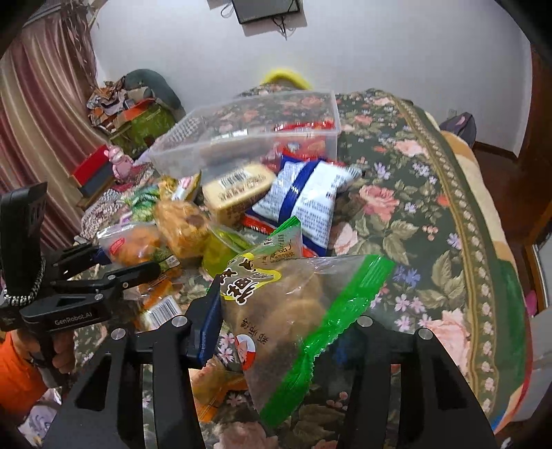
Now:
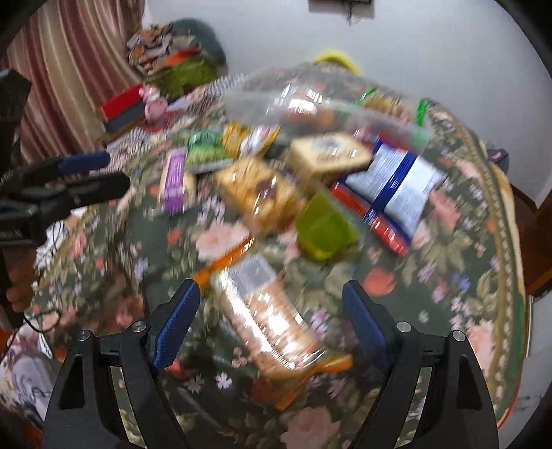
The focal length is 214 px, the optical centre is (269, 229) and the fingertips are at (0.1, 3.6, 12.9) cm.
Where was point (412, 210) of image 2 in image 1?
[315, 220]
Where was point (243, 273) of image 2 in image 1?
[158, 312]
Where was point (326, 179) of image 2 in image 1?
[234, 212]
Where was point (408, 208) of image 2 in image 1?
[311, 218]
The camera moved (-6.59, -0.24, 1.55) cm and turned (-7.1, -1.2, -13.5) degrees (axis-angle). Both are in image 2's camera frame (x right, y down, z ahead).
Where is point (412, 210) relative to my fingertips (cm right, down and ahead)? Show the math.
Same point in image 1: (315, 220)
Lens distortion: too large to triangulate
Depth by eye ≈ 13.1 cm
Right of the camera ≈ 10.4 cm
Down from the camera ≈ -1.4 cm
From the fingertips = (right, down, depth) - fingertips = (10.4, -1.4, 13.1) - (0.1, 3.6, 12.9) = (10.3, -5.0, 0.2) cm
Between the fingers? no
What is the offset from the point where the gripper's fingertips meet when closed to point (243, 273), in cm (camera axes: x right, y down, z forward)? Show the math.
Same point in image 1: (158, 312)
Lens distortion: too large to triangulate
Depth by eye ≈ 11.4 cm
Right of the camera = (x - centre x) × depth / focal length = (243 - 269) × 11.4 / 214 = -1.4 cm
Down from the camera = (y - centre y) × depth / focal length = (273 - 229) × 11.4 / 214 = 2.3 cm
From the fingertips = (right, down, depth) - fingertips = (-1.4, 2.3, 11.4) - (0.1, 3.6, 12.9) = (-1.5, -1.3, -1.5) cm
Between the fingers? maybe
